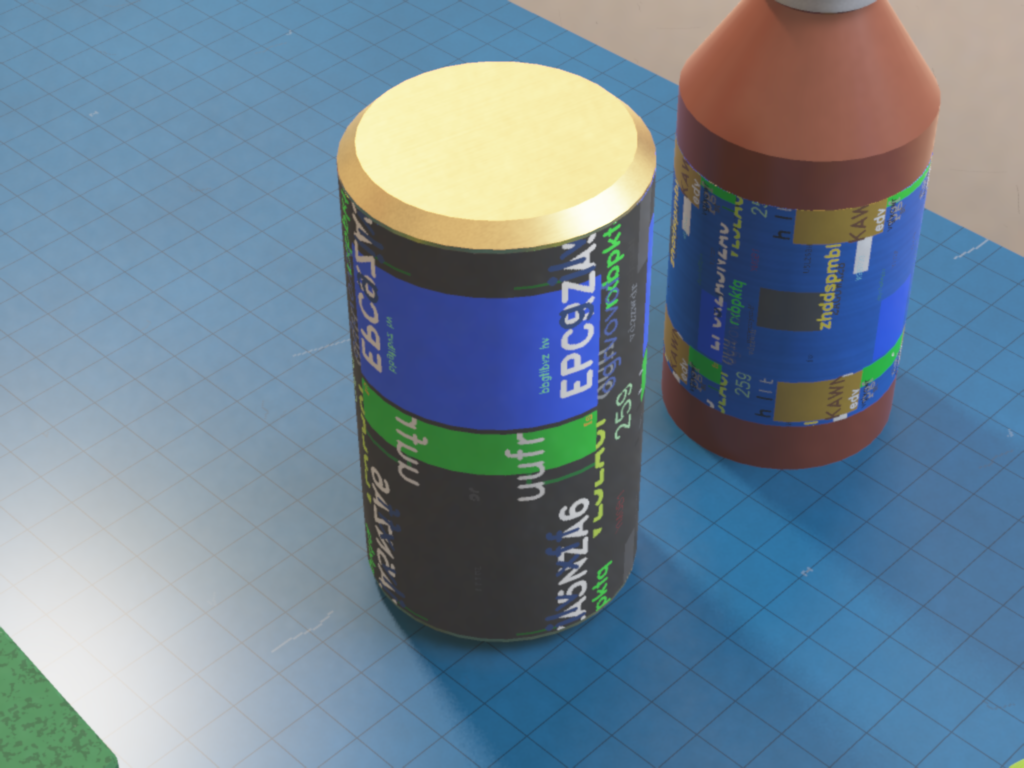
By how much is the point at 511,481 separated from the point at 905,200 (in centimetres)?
11.8

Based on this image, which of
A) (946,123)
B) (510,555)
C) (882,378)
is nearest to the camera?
(510,555)

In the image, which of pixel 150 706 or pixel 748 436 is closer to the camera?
pixel 150 706

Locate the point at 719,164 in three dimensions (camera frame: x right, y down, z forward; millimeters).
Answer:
(48, -51, 456)

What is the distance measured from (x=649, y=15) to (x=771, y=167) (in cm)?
42.3

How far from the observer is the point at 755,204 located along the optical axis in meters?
0.455

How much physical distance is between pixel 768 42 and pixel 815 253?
0.051 meters

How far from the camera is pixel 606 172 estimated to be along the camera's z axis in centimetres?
39.5

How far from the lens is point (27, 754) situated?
400 mm

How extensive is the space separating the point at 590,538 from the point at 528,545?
1.6 centimetres

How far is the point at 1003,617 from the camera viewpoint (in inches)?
18.40

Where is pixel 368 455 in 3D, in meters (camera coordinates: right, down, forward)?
(-0.032, 0.016, 0.443)

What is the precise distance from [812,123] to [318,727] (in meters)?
0.176

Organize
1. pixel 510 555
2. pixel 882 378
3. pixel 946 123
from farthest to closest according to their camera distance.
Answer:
1. pixel 946 123
2. pixel 882 378
3. pixel 510 555

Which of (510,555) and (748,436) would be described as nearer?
(510,555)

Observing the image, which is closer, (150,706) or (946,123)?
(150,706)

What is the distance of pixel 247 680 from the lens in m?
0.454

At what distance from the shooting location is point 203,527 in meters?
0.492

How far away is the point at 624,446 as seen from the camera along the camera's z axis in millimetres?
437

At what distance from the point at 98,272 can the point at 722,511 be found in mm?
199

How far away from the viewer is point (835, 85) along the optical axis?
0.441 m

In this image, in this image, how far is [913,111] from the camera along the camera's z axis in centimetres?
45.0

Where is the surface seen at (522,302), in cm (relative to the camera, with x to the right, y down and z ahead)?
(0.2, -1.6, 39.1)
